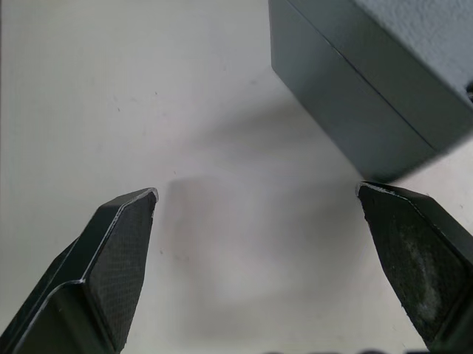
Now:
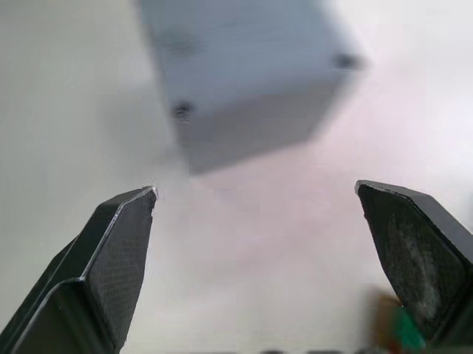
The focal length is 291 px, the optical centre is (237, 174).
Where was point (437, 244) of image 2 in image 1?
on the gripper
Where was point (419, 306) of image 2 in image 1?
on the gripper
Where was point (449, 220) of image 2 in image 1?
on the gripper
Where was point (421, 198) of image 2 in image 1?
on the gripper
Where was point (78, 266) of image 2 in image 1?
on the gripper
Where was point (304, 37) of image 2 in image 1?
out of view
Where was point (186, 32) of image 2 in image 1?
out of view
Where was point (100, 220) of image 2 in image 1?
on the gripper
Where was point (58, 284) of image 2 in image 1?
on the gripper
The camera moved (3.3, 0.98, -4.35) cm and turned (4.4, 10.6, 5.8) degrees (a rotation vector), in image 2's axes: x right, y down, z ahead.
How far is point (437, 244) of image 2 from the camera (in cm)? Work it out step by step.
Match in image 1: it moves with the camera, so can't triangulate
Depth: about 6.3 cm
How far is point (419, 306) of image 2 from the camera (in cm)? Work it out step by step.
Match in image 1: it moves with the camera, so can't triangulate
Depth: about 7.0 cm
